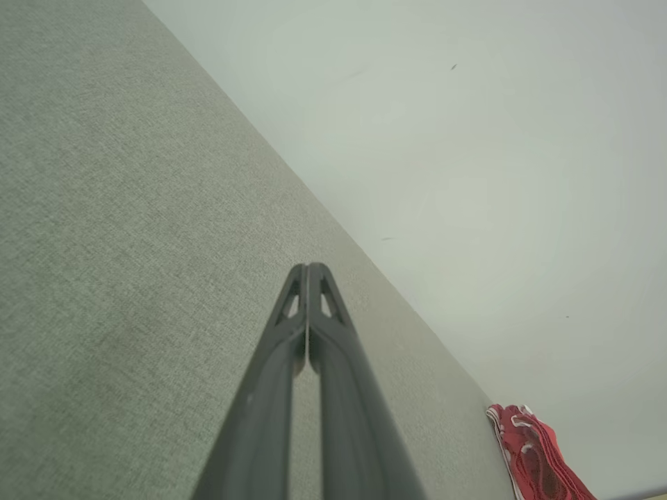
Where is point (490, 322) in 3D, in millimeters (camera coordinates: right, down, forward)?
(351, 163, 771)

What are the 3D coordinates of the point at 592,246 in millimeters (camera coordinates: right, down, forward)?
(495, -7, 671)

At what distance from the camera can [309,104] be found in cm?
54.9

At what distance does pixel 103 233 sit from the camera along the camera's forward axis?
163 millimetres

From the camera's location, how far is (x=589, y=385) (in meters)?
0.87

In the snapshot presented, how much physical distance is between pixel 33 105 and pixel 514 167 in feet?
2.12

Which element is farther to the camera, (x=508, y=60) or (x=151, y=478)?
(x=508, y=60)

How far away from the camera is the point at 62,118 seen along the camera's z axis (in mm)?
179

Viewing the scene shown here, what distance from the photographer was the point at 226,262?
0.734 feet

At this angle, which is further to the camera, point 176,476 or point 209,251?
point 209,251

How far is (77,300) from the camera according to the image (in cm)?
13.8

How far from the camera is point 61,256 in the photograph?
0.464ft

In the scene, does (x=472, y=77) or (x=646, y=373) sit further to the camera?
(x=646, y=373)

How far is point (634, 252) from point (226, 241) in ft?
2.59

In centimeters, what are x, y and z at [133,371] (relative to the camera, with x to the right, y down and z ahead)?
(-9.2, 5.6, 14.3)

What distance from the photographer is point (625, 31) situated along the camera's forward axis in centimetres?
48.9

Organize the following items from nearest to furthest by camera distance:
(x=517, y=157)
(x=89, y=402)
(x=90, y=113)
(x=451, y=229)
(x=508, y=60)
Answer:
1. (x=89, y=402)
2. (x=90, y=113)
3. (x=508, y=60)
4. (x=517, y=157)
5. (x=451, y=229)

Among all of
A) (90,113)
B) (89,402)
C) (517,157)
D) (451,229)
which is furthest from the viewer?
(451,229)

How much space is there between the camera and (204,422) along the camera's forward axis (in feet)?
0.52

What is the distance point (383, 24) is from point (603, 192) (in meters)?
0.47

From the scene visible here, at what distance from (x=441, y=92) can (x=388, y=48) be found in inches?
4.15

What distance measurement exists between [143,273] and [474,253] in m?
0.64

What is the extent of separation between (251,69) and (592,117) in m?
0.54
